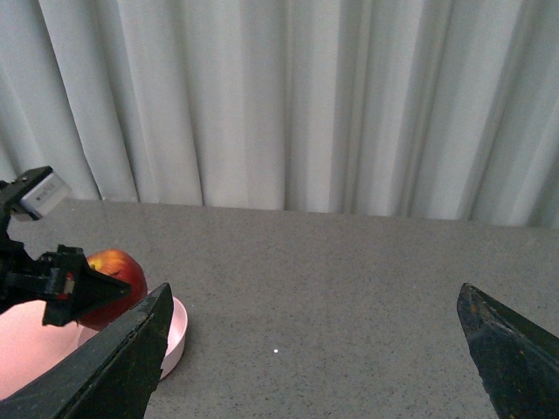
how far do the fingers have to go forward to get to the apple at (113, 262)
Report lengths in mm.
Approx. 198 mm
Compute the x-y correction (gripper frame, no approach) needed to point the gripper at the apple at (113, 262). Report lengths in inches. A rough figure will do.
Left by 7 in; down by 6 in
